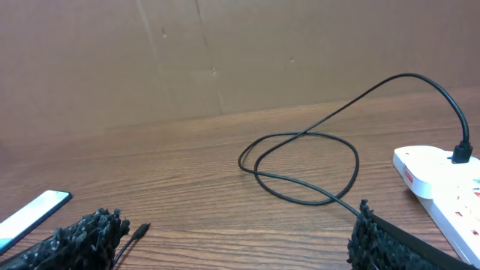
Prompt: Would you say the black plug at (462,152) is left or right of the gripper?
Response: right

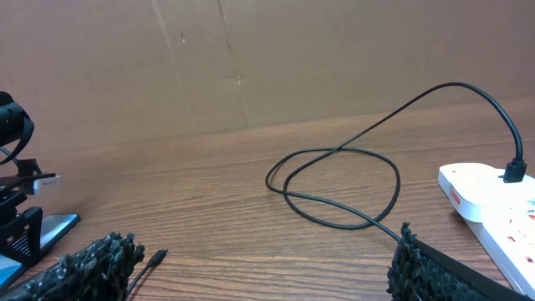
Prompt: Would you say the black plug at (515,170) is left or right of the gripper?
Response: right

